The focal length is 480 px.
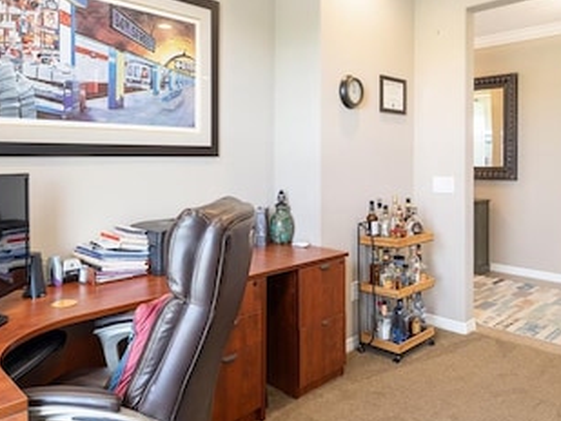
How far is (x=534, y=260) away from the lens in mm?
5071

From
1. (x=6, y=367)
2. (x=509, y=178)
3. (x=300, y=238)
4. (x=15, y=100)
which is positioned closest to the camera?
(x=6, y=367)

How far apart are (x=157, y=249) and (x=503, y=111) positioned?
434 cm

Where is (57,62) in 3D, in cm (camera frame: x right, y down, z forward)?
(-102, -69, 219)

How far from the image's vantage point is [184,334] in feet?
4.16

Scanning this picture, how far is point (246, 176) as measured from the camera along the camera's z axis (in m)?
3.06

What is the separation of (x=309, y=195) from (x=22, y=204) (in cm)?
166

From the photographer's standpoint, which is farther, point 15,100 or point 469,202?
point 469,202

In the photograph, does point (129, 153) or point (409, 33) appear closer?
point (129, 153)

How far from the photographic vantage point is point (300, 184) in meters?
3.07

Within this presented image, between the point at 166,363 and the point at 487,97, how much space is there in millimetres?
5079

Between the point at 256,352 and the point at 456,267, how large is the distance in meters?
1.87

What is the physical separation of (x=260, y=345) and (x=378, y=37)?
224 cm

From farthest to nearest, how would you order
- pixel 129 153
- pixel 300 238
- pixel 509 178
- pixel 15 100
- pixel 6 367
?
pixel 509 178 → pixel 300 238 → pixel 129 153 → pixel 15 100 → pixel 6 367

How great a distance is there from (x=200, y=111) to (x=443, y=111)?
6.06 feet

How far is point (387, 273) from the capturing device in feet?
10.7

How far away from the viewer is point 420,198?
3693 millimetres

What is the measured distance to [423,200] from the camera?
12.1ft

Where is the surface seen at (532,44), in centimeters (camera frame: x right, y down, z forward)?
(269, -178, 490)

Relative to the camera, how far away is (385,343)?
318cm

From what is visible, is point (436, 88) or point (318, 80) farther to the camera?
point (436, 88)

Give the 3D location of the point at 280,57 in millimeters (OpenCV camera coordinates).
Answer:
(5, -1031, 3120)

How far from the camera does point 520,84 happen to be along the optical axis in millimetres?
5029
